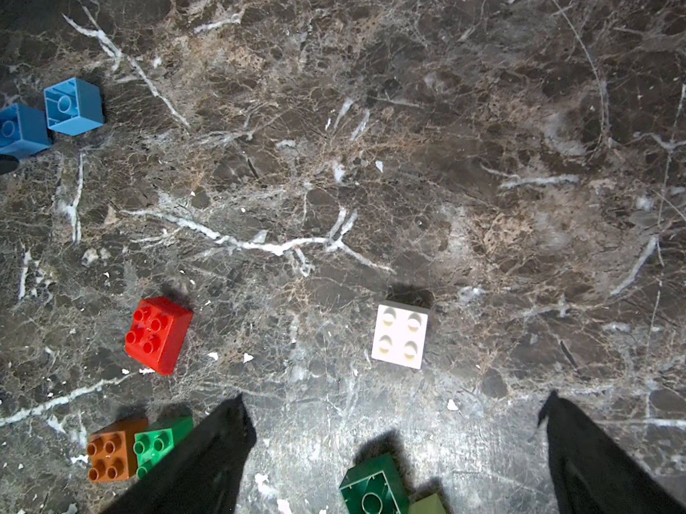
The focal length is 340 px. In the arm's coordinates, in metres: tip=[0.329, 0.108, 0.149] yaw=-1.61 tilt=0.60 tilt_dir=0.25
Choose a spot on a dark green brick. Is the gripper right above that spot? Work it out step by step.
Dark green brick: at (372, 485)
Going straight down, the gripper lands at: (434, 321)
Offset right in the picture ≈ -0.038 m
Offset up in the picture ≈ -0.093 m
Picture right, in the arm's axes = (cos(yaw), sin(yaw)) = (cos(-1.61), sin(-1.61)) = (-0.039, -0.999)
Picture up, in the arm's axes = (-sin(yaw), cos(yaw)) = (0.999, -0.039)
Move = offset right × picture right + offset up × picture up = -0.038 × (-0.039, -0.999) + (-0.093) × (0.999, -0.039) = (-0.091, 0.042) m
Goal = tip + move = (0.329, 0.108) + (-0.091, 0.042) = (0.238, 0.150) m
Distance to move = √((-0.091)² + 0.042²) = 0.100 m
Lined up (within 0.02 m)? 0.100 ≥ 0.02, so no
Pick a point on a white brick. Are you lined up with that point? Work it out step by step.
White brick: at (401, 336)
Going straight down, the gripper lands at: (434, 321)
Offset right in the picture ≈ -0.020 m
Offset up in the picture ≈ -0.006 m
Picture right, in the arm's axes = (cos(yaw), sin(yaw)) = (cos(-1.61), sin(-1.61)) = (-0.039, -0.999)
Picture up, in the arm's axes = (-sin(yaw), cos(yaw)) = (0.999, -0.039)
Move = offset right × picture right + offset up × picture up = -0.020 × (-0.039, -0.999) + (-0.006) × (0.999, -0.039) = (-0.005, 0.020) m
Goal = tip + move = (0.329, 0.108) + (-0.005, 0.020) = (0.324, 0.128) m
Distance to move = √((-0.005)² + 0.020²) = 0.021 m
Lined up (within 0.02 m)? 0.021 ≥ 0.02, so no
